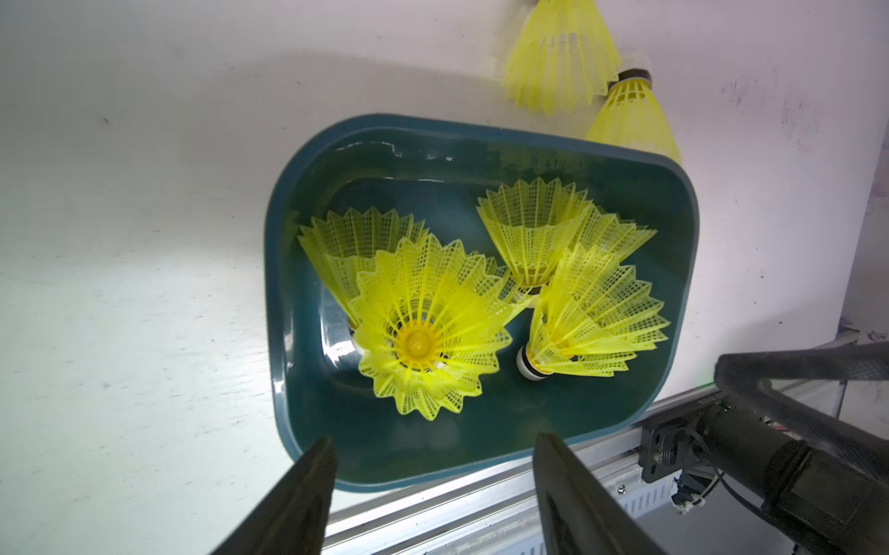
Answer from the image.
Operator: How much farther forward along the gripper's pointing direction is the shuttlecock at [433, 313] than the fingertips?
Robot: The axial distance from the jaws to the shuttlecock at [433, 313] is 0.067 meters.
Operator: What is the two-direction offset between the gripper axis and the shuttlecock at [433, 313]?
Robot: To face the shuttlecock at [433, 313] head-on, the hand should translate 0.003 meters left and 0.002 meters up.
